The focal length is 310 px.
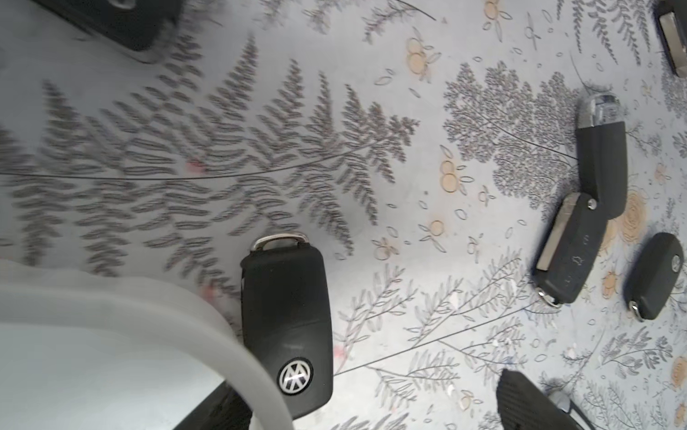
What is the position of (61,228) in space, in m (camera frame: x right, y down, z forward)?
(-0.093, 0.004, 0.111)

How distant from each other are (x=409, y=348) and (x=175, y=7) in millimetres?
165

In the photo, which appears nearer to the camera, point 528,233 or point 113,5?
point 113,5

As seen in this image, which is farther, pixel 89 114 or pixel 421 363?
pixel 421 363

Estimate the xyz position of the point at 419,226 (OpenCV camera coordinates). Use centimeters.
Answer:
(4.0, 0.6, 15.8)

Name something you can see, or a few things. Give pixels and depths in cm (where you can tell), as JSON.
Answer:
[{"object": "car key", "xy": [287, 329], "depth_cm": 11.8}, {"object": "storage box", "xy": [67, 305]}]

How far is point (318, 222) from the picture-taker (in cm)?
14.0

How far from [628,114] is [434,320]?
219mm

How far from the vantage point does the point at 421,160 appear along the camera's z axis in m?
0.16

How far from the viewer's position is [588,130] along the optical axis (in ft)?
0.62

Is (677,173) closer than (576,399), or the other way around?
(576,399)

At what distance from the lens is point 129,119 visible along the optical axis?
4.54 inches

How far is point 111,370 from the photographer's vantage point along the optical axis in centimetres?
11.2

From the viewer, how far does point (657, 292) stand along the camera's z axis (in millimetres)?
217

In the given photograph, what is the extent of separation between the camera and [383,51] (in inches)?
5.79

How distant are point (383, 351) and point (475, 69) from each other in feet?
0.49

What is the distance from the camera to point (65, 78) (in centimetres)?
10.9

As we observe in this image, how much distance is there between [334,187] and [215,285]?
61 millimetres
